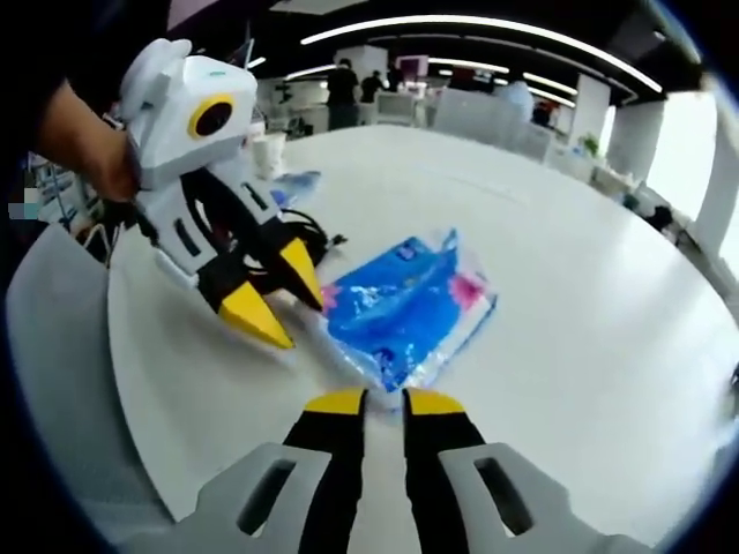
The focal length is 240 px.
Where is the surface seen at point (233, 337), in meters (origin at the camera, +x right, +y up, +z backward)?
(-0.112, -0.044, -0.161)

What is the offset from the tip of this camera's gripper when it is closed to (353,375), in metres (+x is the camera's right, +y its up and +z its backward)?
(-0.028, -0.005, -0.020)

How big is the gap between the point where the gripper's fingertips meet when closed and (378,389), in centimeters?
2.1

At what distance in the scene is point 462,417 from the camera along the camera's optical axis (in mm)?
77

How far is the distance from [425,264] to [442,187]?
0.24m

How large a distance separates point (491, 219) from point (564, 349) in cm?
20.5

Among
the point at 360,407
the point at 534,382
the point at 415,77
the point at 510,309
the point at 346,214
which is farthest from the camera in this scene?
the point at 415,77

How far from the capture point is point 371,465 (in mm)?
106

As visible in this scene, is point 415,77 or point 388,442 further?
point 415,77

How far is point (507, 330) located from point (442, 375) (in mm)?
70

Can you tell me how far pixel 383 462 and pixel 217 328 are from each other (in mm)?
159

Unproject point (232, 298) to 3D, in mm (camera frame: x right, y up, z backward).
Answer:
(-77, -9, -112)

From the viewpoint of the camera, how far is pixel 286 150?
0.60 m

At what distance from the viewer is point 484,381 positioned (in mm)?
144

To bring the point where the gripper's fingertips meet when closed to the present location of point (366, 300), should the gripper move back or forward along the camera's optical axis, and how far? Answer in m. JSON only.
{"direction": "forward", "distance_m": 0.046}

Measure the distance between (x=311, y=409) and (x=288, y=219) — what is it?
0.26 m

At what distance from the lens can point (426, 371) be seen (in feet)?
0.47

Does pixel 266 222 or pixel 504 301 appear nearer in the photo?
pixel 266 222

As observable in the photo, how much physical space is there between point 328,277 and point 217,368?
122 mm

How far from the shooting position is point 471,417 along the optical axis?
0.13 m

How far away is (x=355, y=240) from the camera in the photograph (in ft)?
0.84

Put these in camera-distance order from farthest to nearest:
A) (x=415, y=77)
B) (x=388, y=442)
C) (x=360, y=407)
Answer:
(x=415, y=77) > (x=388, y=442) > (x=360, y=407)

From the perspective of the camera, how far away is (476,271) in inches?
8.72

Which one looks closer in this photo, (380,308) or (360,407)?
(360,407)

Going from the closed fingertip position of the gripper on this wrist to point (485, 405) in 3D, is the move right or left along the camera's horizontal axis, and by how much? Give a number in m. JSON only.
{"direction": "right", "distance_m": 0.056}

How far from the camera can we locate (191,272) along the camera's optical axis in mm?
100

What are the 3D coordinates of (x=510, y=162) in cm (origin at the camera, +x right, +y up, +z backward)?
(40.3, 36.7, -61.3)
